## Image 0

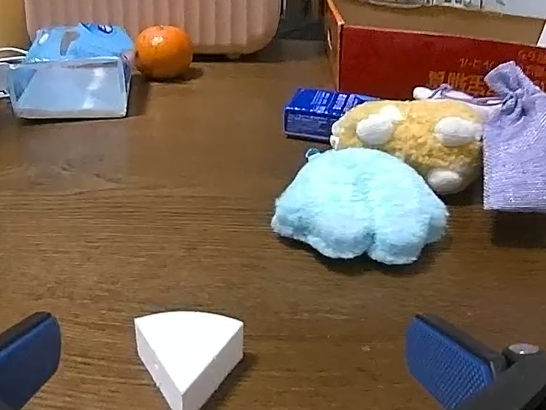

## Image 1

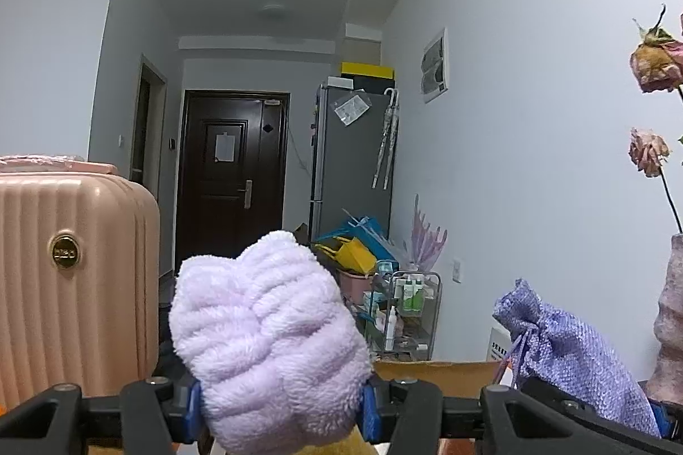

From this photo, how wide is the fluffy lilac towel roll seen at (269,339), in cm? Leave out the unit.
4.9
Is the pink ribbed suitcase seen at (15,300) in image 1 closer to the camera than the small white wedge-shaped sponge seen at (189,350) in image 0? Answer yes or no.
no
